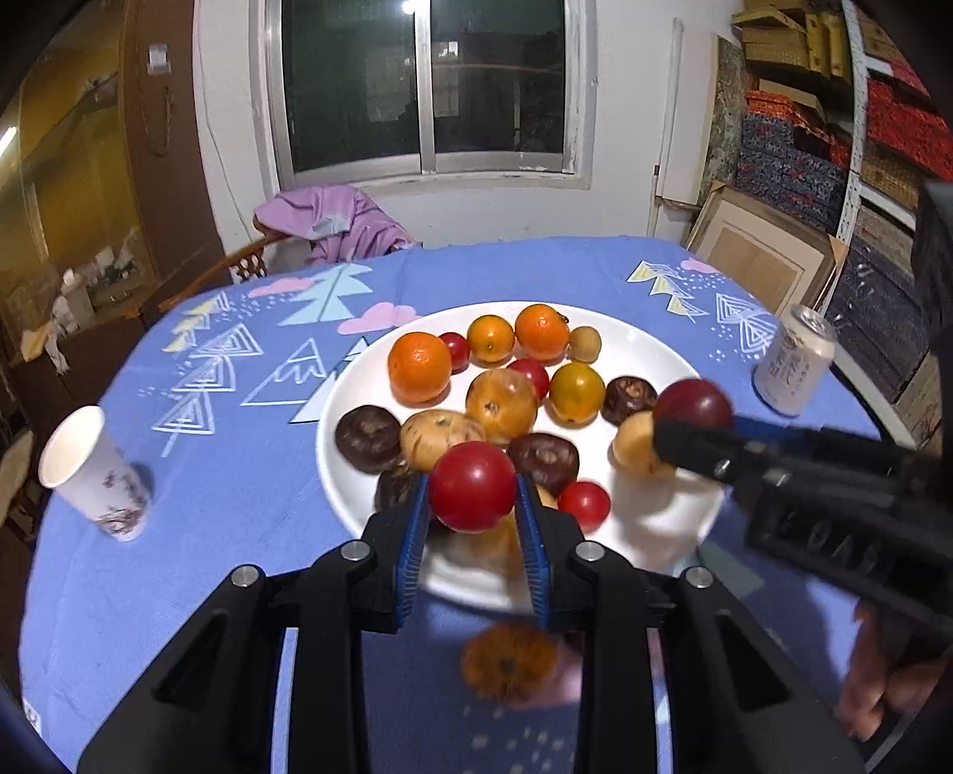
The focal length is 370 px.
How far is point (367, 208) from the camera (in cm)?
87.2
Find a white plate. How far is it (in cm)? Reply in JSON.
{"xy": [654, 351], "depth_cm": 26.1}
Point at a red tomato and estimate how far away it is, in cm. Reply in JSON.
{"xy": [472, 486], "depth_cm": 10.7}
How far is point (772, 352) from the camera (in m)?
0.245
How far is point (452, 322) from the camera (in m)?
0.304
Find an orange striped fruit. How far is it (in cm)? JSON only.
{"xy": [510, 659], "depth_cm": 11.8}
